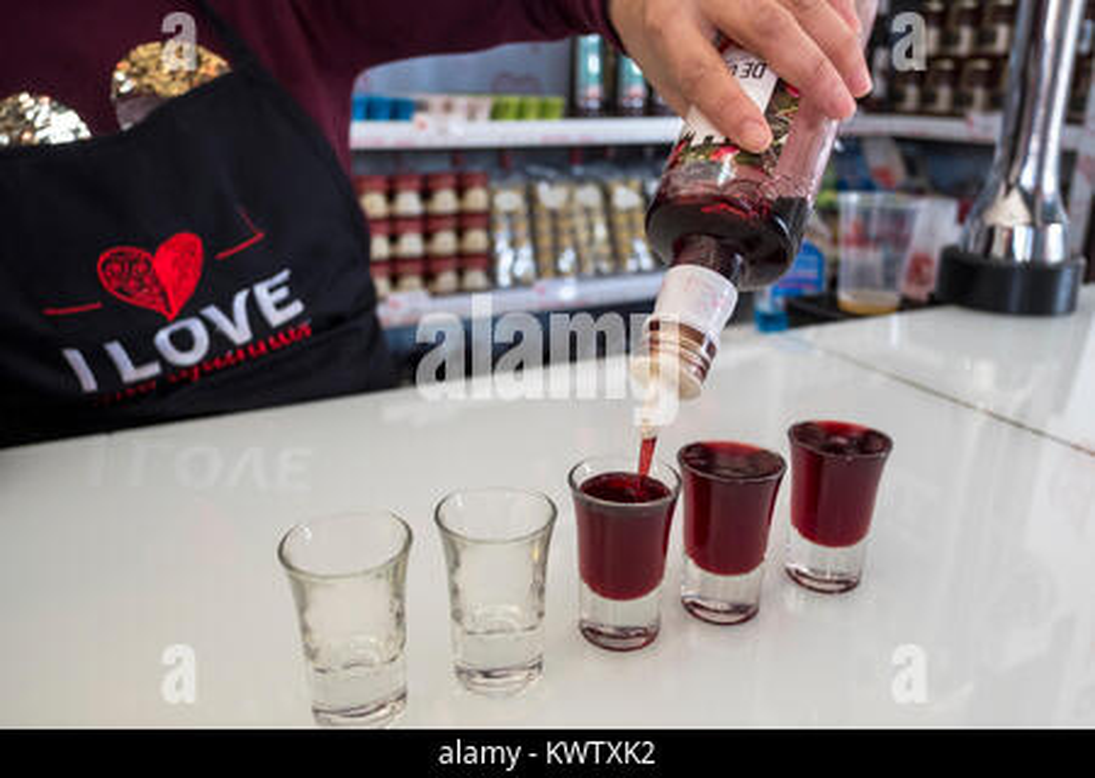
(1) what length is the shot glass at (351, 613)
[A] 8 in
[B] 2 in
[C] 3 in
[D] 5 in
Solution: [C]
